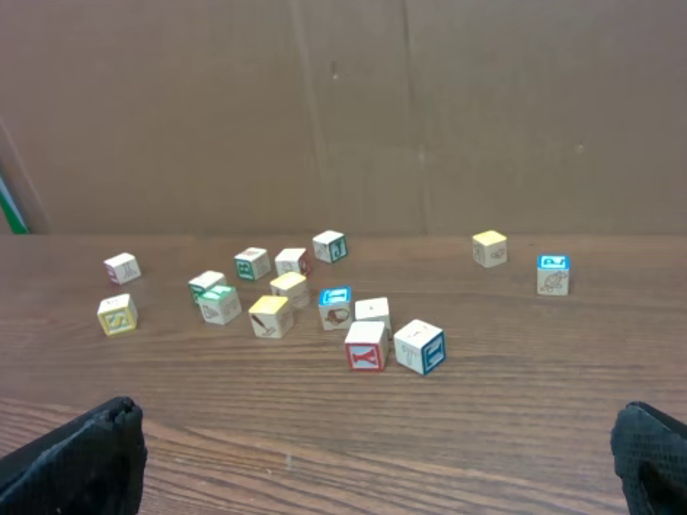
Query: Is the horizontal gap from the whitish cube at (117, 309) to the right edge bigger than half the image width?
Result: yes
Query: If the lens is focused on the green-faced cube at (329, 243), should I tell the photographer to turn the focus farther or nearer to sharpen the Y-printed cube at (419, 338)?
Result: nearer
Query: Pulling a string tight with the green-faced cube at (329, 243) as the anchor and the whitish cube at (117, 309) as the far end, which way does it stretch in the image, left or right?
Result: left
